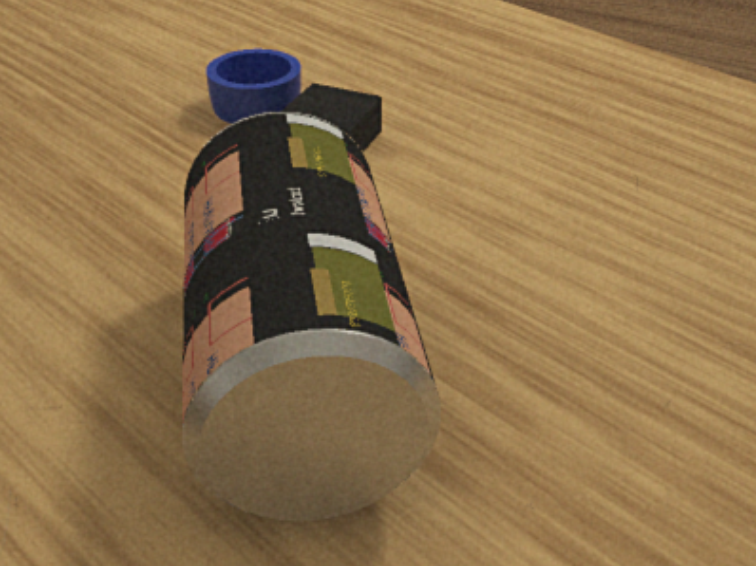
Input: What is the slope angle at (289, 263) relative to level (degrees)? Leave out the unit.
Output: 4
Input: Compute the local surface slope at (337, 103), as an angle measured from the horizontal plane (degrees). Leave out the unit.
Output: 0
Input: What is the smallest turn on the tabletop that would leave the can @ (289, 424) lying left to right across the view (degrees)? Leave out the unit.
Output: 81
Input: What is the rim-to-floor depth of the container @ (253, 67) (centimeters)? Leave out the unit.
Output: 1.8
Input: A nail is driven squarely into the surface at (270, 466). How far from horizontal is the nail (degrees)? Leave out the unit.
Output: 0
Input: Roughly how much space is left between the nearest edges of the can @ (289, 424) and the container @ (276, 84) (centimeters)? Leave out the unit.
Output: 11.0
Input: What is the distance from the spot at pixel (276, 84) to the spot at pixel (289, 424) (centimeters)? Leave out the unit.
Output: 23.6
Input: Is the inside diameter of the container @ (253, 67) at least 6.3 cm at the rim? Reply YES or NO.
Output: NO.
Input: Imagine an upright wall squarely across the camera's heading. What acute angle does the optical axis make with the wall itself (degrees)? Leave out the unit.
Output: 53
